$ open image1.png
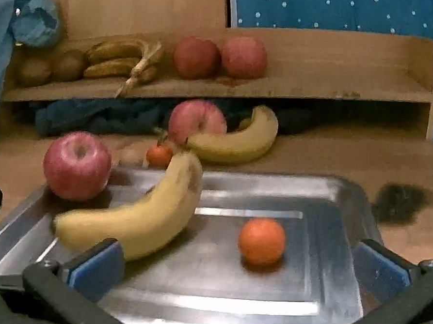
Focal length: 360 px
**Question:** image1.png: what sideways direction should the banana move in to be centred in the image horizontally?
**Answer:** right

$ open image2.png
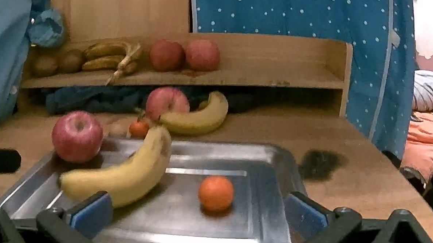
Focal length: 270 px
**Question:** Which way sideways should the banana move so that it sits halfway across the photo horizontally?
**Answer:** right

